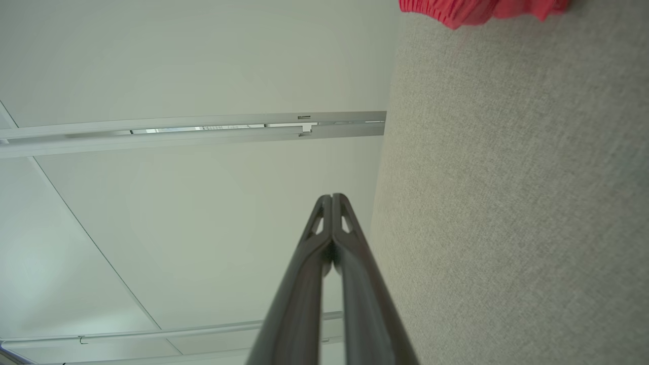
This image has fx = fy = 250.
farther of point column 162, row 318 and point column 44, row 241:
point column 162, row 318
point column 228, row 312 or point column 485, row 244 nearer camera:
point column 485, row 244
depth separation point column 205, row 83 to point column 246, row 258:
36.3 cm
measured depth of point column 453, row 12:
11.4 cm
